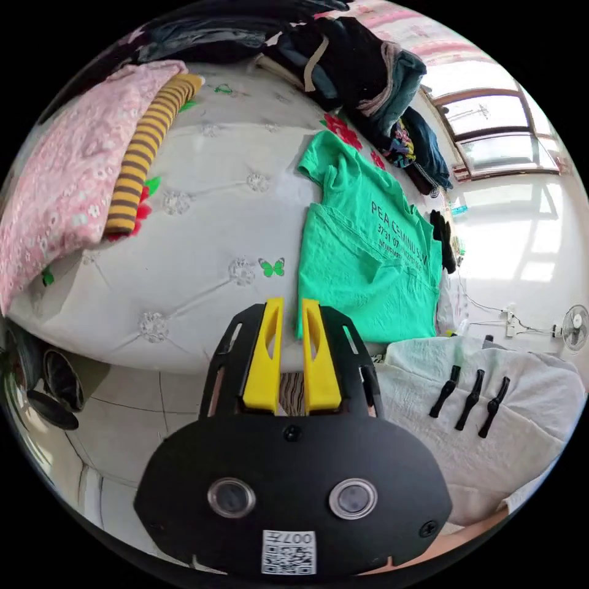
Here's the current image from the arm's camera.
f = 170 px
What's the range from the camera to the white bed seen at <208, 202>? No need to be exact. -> About 0.19 m
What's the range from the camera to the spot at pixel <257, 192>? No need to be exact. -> About 0.23 m
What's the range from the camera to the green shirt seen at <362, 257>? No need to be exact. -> About 0.33 m
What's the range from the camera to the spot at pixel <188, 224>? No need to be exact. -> About 0.18 m
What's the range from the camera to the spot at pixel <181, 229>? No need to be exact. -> About 0.17 m
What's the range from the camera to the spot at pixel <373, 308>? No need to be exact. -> About 0.35 m
